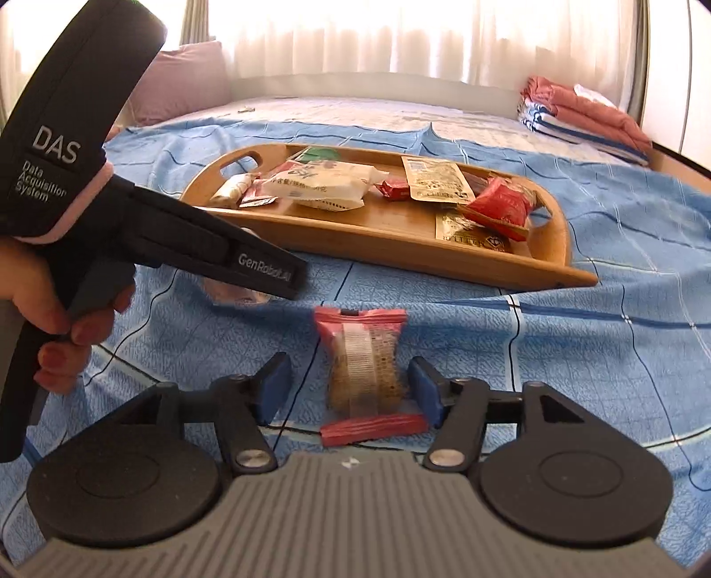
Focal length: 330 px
Where in the image can you see a blue checked bedsheet? Format: JSON
Answer:
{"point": [600, 356]}
depth from camera for point [421, 71]
(Unit: metres) Format: JSON
Answer:
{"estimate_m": 1.301}
At which pixel can you see the mauve pillow, and how far away, in metres? Format: JSON
Answer:
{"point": [187, 85], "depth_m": 1.210}
depth from camera for point [264, 308]
(Unit: metres) Format: JSON
Answer:
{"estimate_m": 0.180}
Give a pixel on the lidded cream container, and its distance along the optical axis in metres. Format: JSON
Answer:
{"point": null, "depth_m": null}
